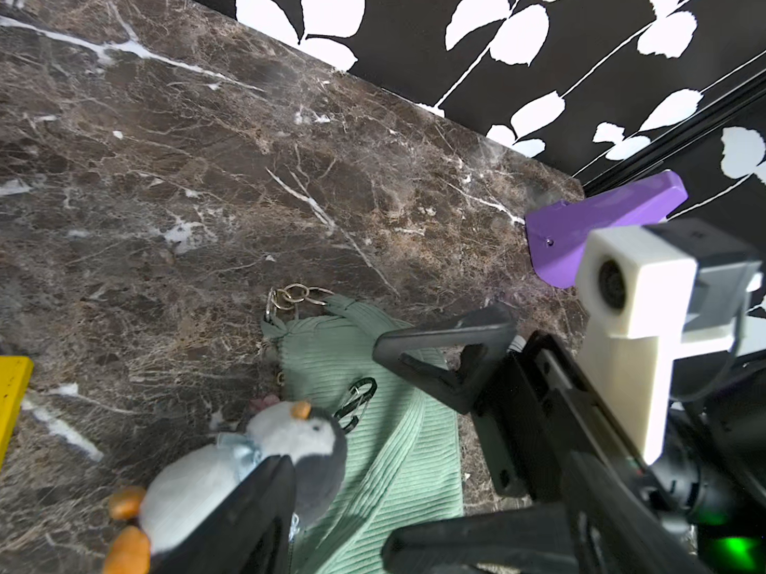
- Determine if the end effector, advanced 8 inches along its pointing direction, would still be short of the black clip located at (355, 405).
= No.
- The penguin sideways from the fingers: how far? I need it in inches.
= left: 2.8
- Left or right of the claw is the black clip located at (355, 405)?
= left
